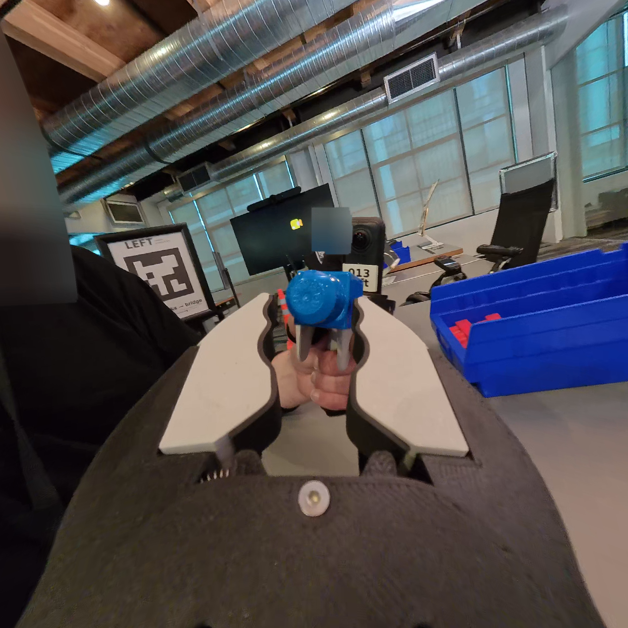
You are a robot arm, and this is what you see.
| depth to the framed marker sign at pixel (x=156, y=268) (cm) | 80.3 |
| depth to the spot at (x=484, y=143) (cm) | 423.3 |
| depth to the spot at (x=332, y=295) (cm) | 12.4 |
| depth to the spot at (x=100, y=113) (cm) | 264.5 |
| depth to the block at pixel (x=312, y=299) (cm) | 12.5 |
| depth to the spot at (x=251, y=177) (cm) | 495.2 |
